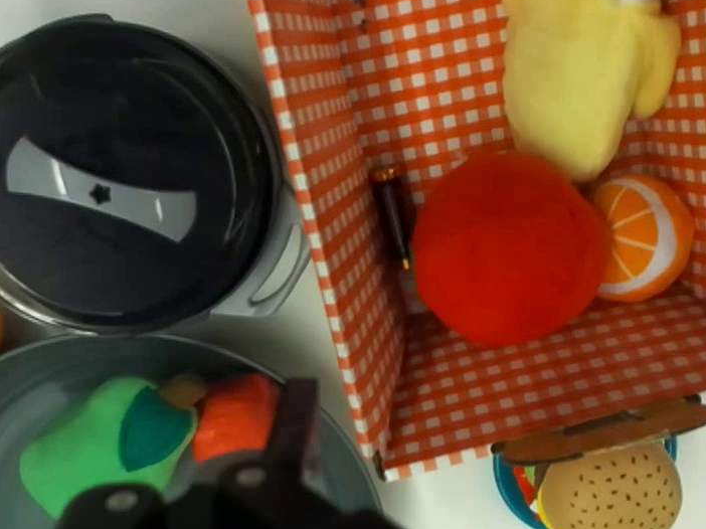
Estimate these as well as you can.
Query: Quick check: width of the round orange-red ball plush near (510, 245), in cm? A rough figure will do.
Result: 8
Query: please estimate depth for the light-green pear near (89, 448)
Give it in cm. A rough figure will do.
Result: 32
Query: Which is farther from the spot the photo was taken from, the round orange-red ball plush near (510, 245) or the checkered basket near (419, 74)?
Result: checkered basket
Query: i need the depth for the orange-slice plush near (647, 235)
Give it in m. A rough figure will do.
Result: 0.31
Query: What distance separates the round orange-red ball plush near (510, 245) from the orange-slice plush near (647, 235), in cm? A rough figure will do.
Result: 7
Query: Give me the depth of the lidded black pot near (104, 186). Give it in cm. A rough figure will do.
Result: 25
